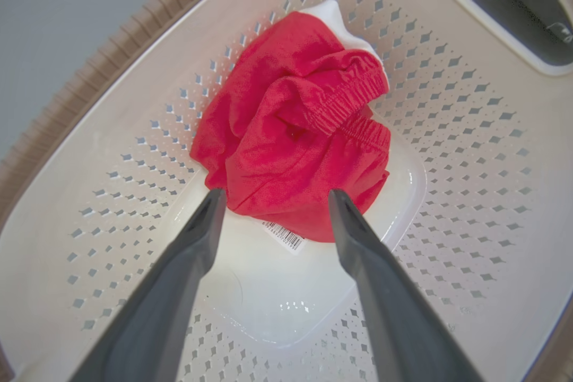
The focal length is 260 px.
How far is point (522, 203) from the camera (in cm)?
15.5
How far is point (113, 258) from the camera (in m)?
0.17
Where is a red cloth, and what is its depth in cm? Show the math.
Location: (291, 142)
Opposite edges: (251, 215), (357, 49)
Size in pixels = √((357 - 251)² + (215 - 49)²) = 197 px
True size ≈ 12.4 cm
Distance from the camera = focal length · true size / size in pixels = 260 · 12.4 / 197 = 16.4 cm
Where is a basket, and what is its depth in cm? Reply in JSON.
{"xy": [486, 213], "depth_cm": 17.4}
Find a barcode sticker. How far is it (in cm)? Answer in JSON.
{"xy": [295, 244], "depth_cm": 25.2}
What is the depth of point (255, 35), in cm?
15.8
